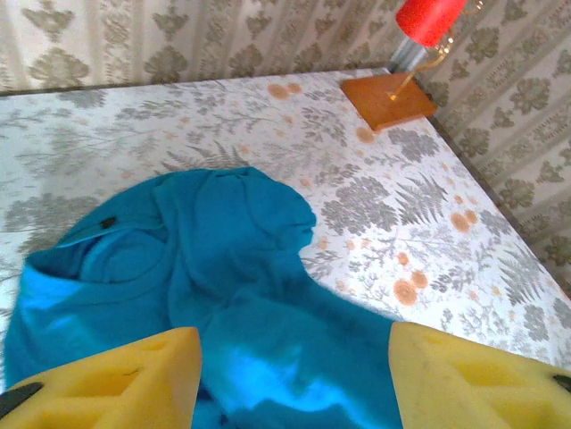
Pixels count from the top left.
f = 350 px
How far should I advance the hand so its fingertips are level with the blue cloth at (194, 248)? 0.276 metres
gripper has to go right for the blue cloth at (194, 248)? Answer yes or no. no
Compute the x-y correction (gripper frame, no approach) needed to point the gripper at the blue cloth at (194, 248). 0.111 metres to the left, then 0.138 metres down
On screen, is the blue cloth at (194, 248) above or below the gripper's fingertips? above
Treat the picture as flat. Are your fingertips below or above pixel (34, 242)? below
